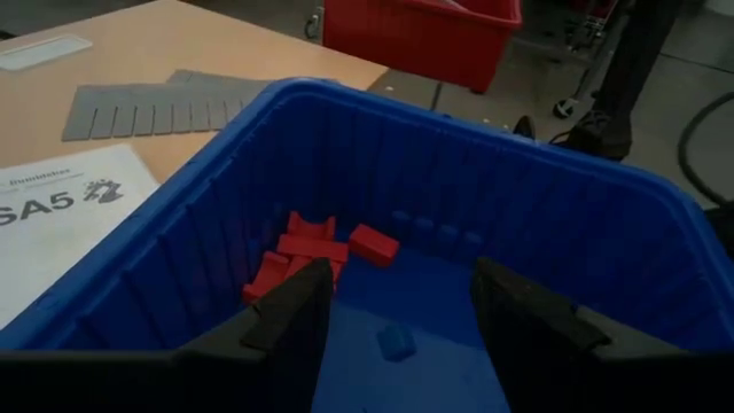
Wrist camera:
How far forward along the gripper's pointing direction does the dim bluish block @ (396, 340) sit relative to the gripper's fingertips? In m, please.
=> 0.25 m.
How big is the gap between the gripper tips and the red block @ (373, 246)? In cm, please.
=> 36 cm.
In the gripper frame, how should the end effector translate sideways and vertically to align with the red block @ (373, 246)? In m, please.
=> 0.01 m to the left and 0.15 m down.
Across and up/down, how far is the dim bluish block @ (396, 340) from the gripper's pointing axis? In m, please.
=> 0.02 m to the right and 0.23 m down.
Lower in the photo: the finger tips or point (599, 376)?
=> Point (599, 376).
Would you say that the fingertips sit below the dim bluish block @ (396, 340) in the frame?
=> No.
